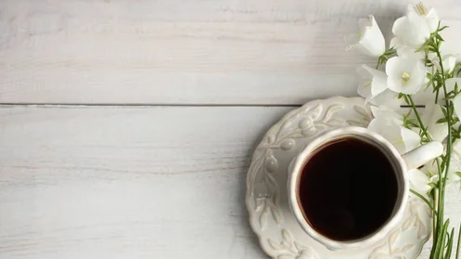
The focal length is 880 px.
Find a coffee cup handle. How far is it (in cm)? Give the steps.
Position in the image: (422, 154)
Edge pixels: (405, 162), (441, 145)
Span in pixels = √((441 - 405)² + (162 - 145)²) = 40 px
Physical span ≈ 3.0 cm
Distance = focal length × physical span / span in pixels = 880 × 3.0 / 40 = 66.0 cm
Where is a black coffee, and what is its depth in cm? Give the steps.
Position in the image: (348, 189)
Edge pixels: (329, 238), (365, 143)
Span in pixels = √((365 - 329)² + (238 - 143)²) = 102 px
Physical span ≈ 7.8 cm
Distance = focal length × physical span / span in pixels = 880 × 7.8 / 102 = 67.3 cm
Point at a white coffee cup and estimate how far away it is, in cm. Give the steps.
Position in the image: (393, 159)
Edge pixels: (289, 205), (441, 148)
Span in pixels = √((441 - 289)² + (205 - 148)²) = 162 px
Physical span ≈ 12.2 cm
Distance = focal length × physical span / span in pixels = 880 × 12.2 / 162 = 66.3 cm
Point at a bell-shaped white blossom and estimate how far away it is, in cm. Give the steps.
Position in the image: (395, 133)
Edge pixels: (373, 119), (416, 147)
Span in pixels = √((416 - 373)² + (147 - 119)²) = 51 px
Physical span ≈ 4.0 cm
Distance = focal length × physical span / span in pixels = 880 × 4.0 / 51 = 69.0 cm
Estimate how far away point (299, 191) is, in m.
0.675
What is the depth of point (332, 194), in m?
0.678
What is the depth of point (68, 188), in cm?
73.3
